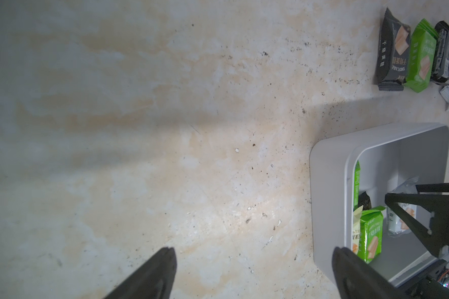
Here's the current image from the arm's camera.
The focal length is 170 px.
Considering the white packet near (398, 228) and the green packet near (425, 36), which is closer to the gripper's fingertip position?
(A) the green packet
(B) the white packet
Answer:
(B) the white packet
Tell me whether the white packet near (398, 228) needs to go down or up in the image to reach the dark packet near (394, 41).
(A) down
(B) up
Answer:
(B) up
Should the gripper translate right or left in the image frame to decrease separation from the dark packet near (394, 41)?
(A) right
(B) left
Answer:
(A) right
